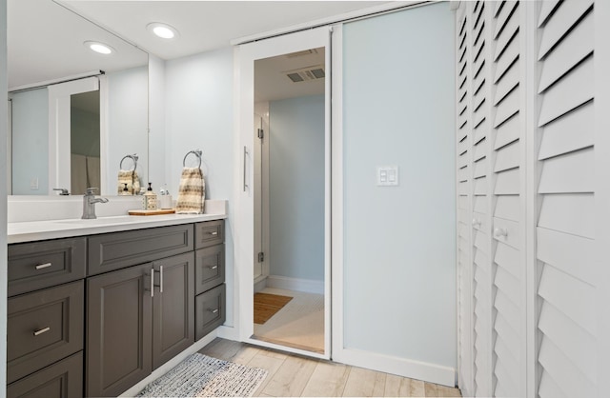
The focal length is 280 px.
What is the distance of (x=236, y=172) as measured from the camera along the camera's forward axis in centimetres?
206

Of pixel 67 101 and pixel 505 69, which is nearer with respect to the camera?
pixel 505 69

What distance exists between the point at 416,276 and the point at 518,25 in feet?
4.27

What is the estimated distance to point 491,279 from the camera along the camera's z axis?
2.77ft

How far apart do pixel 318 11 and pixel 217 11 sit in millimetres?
613

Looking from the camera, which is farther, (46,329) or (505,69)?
(46,329)

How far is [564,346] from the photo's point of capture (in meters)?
0.44

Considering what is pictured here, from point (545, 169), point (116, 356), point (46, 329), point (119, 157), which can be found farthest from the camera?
point (119, 157)

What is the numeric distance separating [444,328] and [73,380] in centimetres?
177

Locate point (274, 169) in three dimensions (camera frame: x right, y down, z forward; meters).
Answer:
(-0.36, -0.33, 3.20)

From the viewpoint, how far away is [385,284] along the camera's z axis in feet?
5.48

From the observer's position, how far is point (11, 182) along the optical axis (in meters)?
1.44

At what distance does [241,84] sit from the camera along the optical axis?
2010mm

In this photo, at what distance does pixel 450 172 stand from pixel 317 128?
5.72 ft

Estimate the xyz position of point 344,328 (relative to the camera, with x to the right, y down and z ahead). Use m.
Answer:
(0.25, 0.82, 1.76)

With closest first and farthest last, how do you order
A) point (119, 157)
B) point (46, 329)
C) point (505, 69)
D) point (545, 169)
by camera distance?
point (545, 169), point (505, 69), point (46, 329), point (119, 157)

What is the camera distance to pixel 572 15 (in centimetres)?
42

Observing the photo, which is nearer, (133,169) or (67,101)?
(67,101)

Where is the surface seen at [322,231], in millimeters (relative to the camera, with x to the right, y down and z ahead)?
(193, 360, 3037)

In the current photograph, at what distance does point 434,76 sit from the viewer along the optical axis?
1561 millimetres

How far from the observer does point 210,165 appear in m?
2.15

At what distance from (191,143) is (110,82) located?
633 mm

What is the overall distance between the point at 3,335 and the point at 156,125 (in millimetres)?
2093
